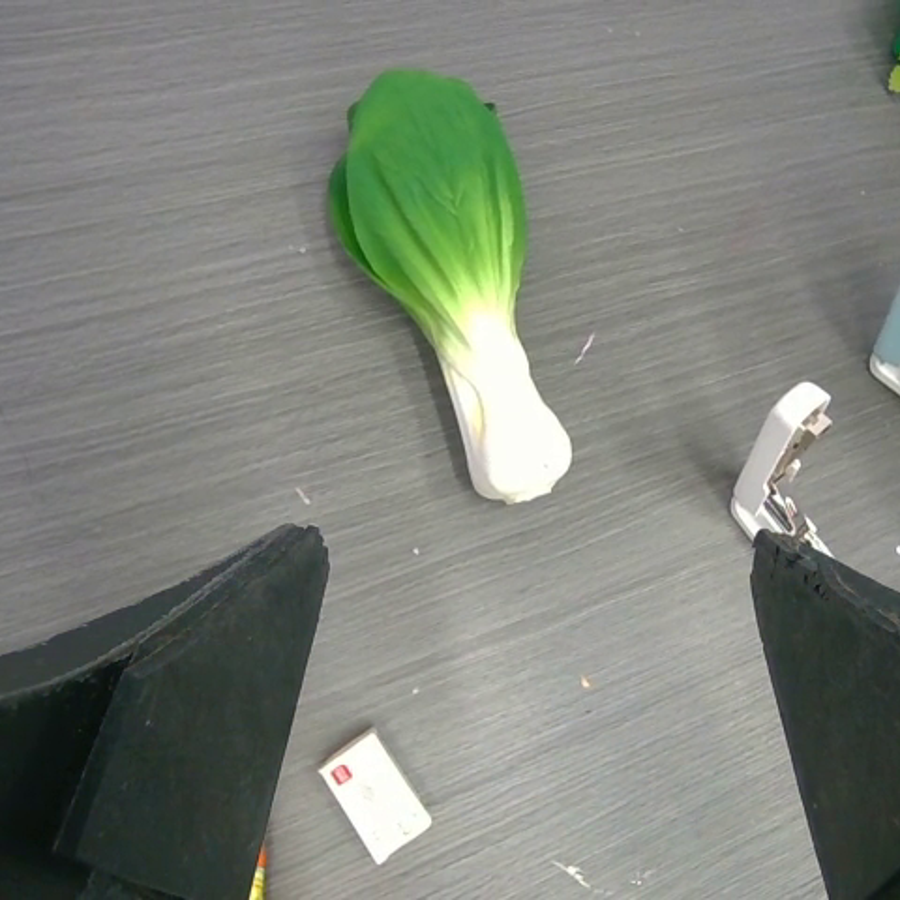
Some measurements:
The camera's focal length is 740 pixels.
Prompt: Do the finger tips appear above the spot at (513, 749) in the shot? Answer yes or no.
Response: yes

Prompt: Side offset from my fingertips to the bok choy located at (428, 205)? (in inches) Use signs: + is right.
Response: -2.3

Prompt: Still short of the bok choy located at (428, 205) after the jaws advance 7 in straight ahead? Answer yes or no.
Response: yes

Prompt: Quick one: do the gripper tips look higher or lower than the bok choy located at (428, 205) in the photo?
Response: lower

